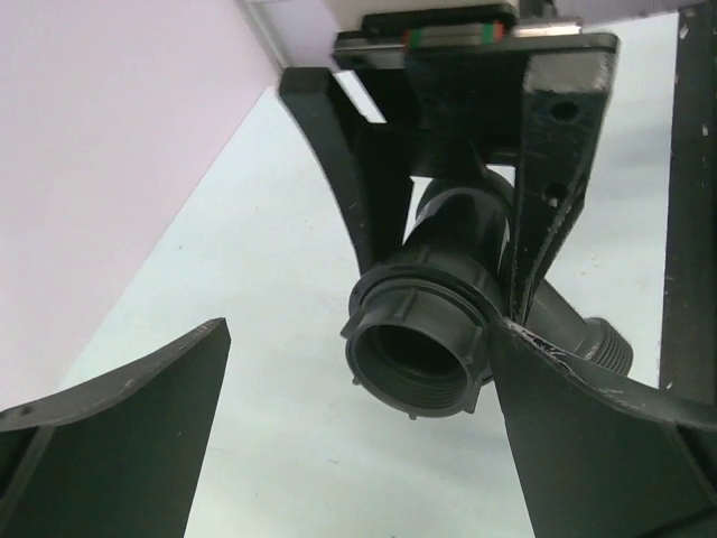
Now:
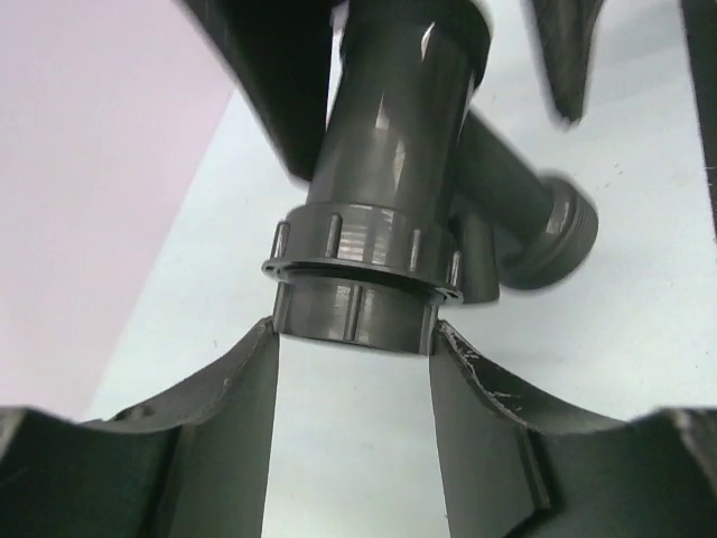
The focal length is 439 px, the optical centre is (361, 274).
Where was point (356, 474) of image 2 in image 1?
[320, 489]
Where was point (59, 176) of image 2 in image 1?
[82, 152]
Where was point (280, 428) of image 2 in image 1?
[256, 434]
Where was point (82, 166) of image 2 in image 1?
[104, 146]
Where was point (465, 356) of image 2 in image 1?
on the gripper
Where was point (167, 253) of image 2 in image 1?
[169, 243]
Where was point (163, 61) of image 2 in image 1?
[199, 58]
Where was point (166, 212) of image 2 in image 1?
[174, 202]
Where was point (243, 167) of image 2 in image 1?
[257, 176]
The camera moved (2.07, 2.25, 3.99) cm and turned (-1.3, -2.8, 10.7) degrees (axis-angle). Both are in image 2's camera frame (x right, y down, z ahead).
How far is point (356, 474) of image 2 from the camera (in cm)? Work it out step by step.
Same point in image 1: (320, 489)
Lens distortion: small
Without the rotation = (320, 489) rotated by (1.3, 2.8, -10.7) degrees = (381, 478)
Parallax in x = 381 - 356 = 25 px
Pixels from centre = 381 - 361 = 20 px
Depth = (focal length · move right - pixels from centre · move ahead) / parallax = (439 · 2.07 - 20 · 3.99) / 25 = (908.73 - 79.8) / 25 = 828.93 / 25 = 33.2 cm
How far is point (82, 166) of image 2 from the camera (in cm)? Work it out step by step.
Same point in image 1: (104, 146)
Lens distortion: small
Without the rotation = (104, 146) rotated by (1.3, 2.8, -10.7) degrees = (111, 186)
Parallax in x = 111 - 82 = 29 px
Pixels from centre = 111 - 361 = -250 px
Depth = (focal length · move right - pixels from centre · move ahead) / parallax = (439 · 2.07 - (-250) · 3.99) / 29 = (908.73 - (-997.5)) / 29 = 1906.23 / 29 = 65.7 cm
